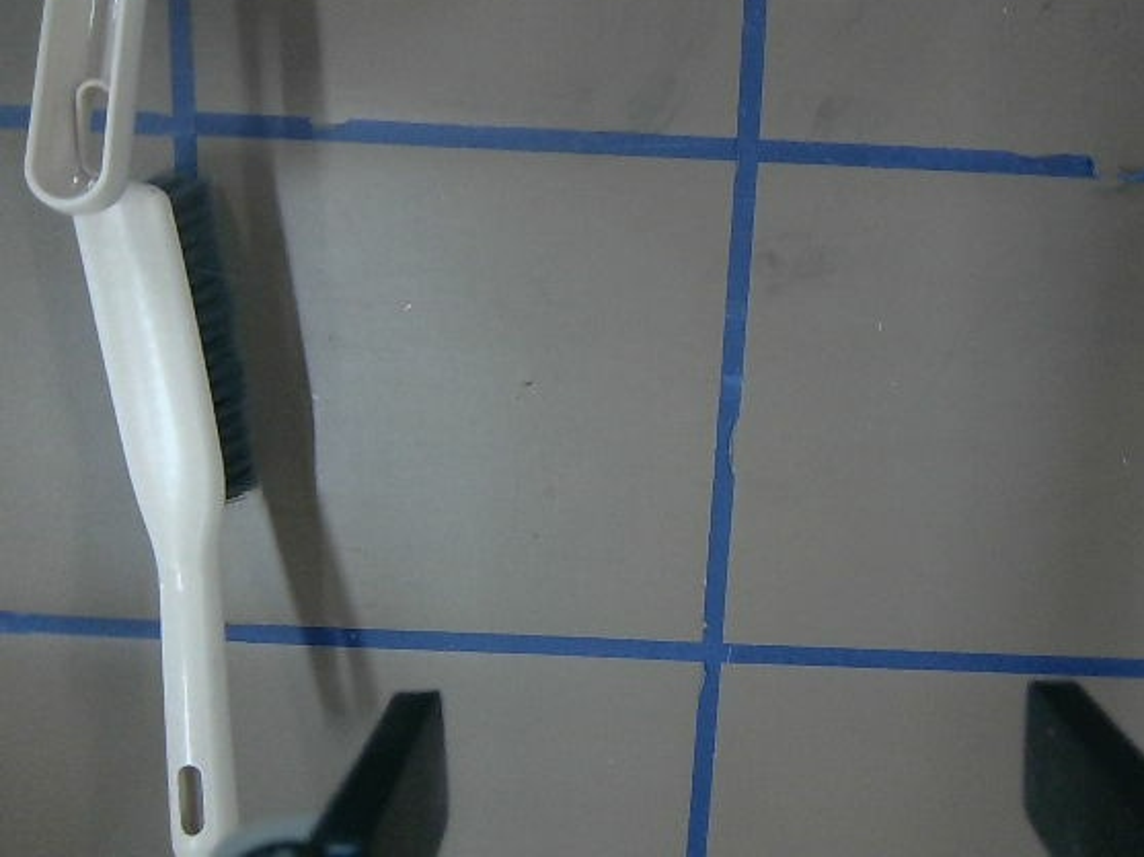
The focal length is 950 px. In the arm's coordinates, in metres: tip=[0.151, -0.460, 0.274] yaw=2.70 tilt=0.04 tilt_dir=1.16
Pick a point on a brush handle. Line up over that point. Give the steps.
Brush handle: at (134, 266)
Spot straight below the gripper: (688, 407)
Gap right in the picture ≈ -0.217 m
Gap up in the picture ≈ 0.070 m
Picture right, in the arm's axes = (cos(yaw), sin(yaw)) = (cos(2.70), sin(2.70)) = (-0.904, 0.427)
Picture up, in the arm's axes = (-sin(yaw), cos(yaw)) = (-0.427, -0.904)
Move = gap right × picture right + gap up × picture up = -0.217 × (-0.904, 0.427) + 0.070 × (-0.427, -0.904) = (0.166, -0.156) m
New position = tip + move = (0.151, -0.460) + (0.166, -0.156) = (0.317, -0.616) m
Length of the move = √(0.166² + (-0.156)²) = 0.228 m
Lined up to begin with (within 0.02 m)? 0.228 ≥ 0.02, so no
